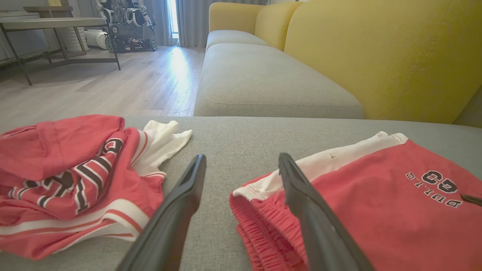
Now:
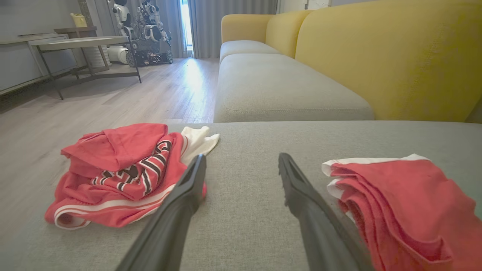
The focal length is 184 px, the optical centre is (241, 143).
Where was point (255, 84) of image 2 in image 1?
[240, 75]
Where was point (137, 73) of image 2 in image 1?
[116, 60]
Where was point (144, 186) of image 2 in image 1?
[76, 202]
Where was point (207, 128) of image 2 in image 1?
[175, 122]
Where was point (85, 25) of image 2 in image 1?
[59, 4]
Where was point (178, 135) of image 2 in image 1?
[134, 132]
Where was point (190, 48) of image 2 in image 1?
[176, 36]
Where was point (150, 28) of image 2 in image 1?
[133, 12]
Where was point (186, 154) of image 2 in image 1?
[144, 156]
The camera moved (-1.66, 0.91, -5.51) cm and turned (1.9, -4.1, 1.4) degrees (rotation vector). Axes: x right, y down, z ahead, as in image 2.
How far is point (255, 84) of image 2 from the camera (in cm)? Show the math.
Match in image 1: (240, 75)
Lens distortion: small
Corrected for the turn = (240, 75) rotated by (-1.9, 4.1, -1.4) degrees = (252, 82)
Disparity in x = 252 - 255 = -3 px, too small to triangulate
Depth by eye: about 72.2 cm
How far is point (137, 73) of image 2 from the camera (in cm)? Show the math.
Match in image 1: (116, 60)
Lens distortion: small
Corrected for the turn = (116, 60) rotated by (-1.9, 4.1, -1.4) degrees = (134, 73)
Disparity in x = 134 - 137 = -3 px, too small to triangulate
Depth by eye: about 197.8 cm
